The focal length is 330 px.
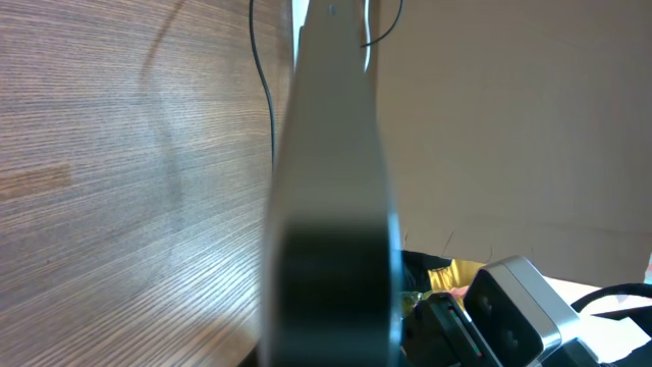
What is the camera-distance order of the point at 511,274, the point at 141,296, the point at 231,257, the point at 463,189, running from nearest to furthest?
the point at 511,274, the point at 141,296, the point at 231,257, the point at 463,189

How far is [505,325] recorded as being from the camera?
158 mm

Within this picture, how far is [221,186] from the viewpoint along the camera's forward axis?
401mm

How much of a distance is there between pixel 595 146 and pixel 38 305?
36.85 inches

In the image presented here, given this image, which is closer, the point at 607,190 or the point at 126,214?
the point at 126,214

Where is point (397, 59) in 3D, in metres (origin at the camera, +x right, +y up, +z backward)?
(0.179, 0.315, -0.831)

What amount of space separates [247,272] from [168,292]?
5.28 inches

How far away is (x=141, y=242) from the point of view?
0.31 metres

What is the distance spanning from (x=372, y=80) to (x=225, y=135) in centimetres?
57.3

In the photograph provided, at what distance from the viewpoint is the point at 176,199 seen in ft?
1.13

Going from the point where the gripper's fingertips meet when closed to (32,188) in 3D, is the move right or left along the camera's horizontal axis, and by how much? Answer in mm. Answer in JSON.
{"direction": "left", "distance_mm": 206}

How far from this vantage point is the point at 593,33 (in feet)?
2.16

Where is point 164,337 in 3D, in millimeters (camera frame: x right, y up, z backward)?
(-175, -166, -354)

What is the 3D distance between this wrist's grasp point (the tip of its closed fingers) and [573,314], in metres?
0.12

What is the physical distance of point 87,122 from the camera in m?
0.26

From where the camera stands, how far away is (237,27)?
390 millimetres

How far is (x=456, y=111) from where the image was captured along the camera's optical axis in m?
0.80

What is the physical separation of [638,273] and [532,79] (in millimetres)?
500

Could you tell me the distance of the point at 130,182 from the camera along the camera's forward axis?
295 mm

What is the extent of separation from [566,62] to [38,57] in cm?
86.0

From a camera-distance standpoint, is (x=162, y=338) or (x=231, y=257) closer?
(x=162, y=338)

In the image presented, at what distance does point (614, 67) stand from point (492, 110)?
0.756 ft

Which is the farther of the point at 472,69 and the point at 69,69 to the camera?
the point at 472,69

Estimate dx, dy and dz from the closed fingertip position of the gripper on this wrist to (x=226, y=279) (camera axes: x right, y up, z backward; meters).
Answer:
(-0.130, -0.091, -0.338)

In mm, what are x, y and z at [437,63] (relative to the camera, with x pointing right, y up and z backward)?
(267, 291, -794)

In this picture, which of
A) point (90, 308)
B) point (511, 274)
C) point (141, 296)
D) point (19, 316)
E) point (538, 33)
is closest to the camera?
point (511, 274)

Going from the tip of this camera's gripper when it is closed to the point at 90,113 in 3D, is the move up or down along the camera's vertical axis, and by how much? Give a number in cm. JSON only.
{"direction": "up", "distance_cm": 8.9}
